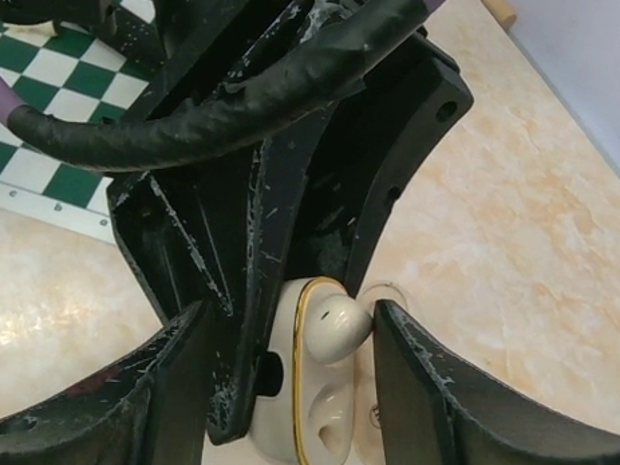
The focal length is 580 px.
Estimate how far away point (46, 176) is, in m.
0.469
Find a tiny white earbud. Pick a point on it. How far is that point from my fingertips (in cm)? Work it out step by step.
Where the fingertips would meet: pixel (294, 314), depth ≈ 14.9 cm
Tiny white earbud: pixel (339, 320), depth ≈ 15.8 cm
Ahead = object depth - fingertip depth = 15.8 - 14.9 = 0.9 cm
Right of the fingertips ≈ 1.2 cm
Down from the fingertips ≈ 0.3 cm
Distance = √(ahead² + right² + down²) = √(0.9² + 1.2² + 0.3²) = 1.5 cm
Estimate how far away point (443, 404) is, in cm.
8.4
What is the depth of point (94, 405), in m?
0.082
